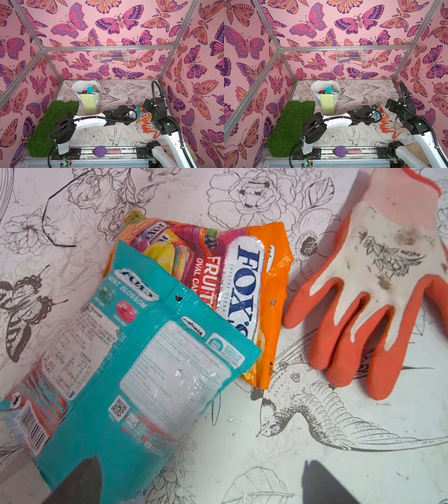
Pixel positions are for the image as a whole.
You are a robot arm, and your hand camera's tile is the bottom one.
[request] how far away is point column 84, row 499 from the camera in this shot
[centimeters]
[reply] Around 8.1cm.
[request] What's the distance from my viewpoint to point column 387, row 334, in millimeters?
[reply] Around 222mm.
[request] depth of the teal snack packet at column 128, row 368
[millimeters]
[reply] Around 189mm.
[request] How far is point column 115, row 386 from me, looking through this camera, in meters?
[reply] Around 0.188m.
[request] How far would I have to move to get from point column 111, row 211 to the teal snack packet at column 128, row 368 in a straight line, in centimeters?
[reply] Around 18.5cm.
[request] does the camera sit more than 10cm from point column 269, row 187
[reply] Yes.
